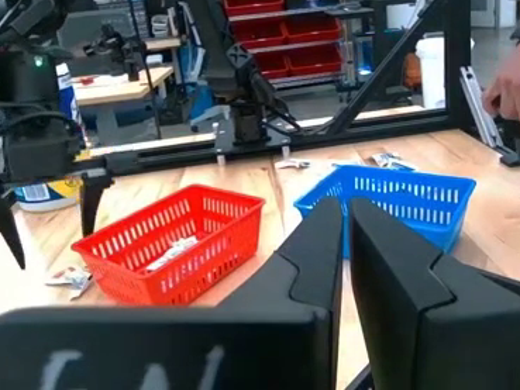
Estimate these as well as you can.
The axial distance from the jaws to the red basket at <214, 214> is 34.8 centimetres.
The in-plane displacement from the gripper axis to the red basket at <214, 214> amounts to 11.1 centimetres to the left and 19.3 centimetres down.
